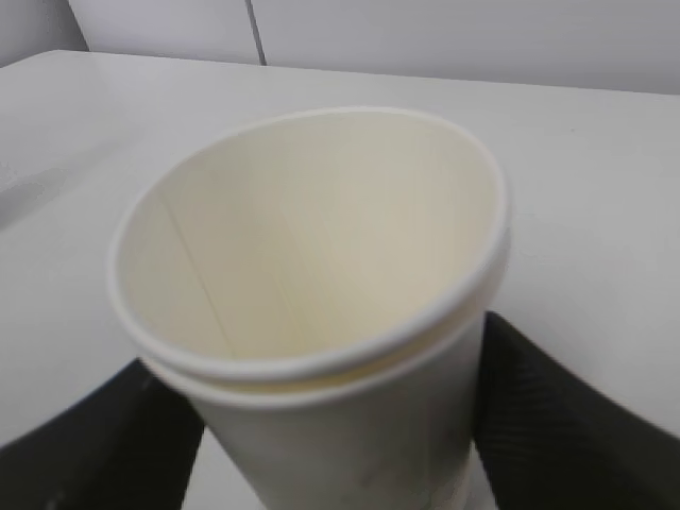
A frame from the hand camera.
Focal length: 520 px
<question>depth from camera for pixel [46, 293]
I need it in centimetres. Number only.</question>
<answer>23.6</answer>
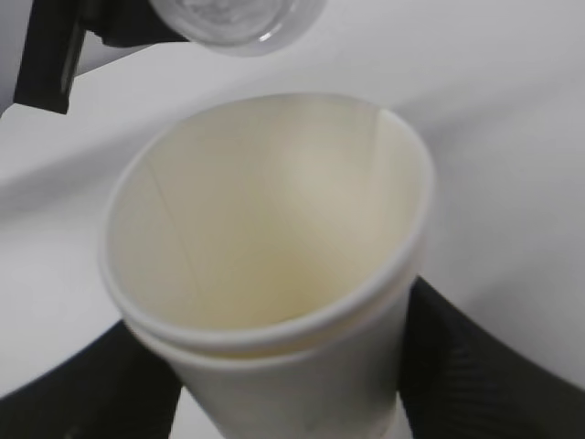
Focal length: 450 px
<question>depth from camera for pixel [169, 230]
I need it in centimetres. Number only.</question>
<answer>11.4</answer>
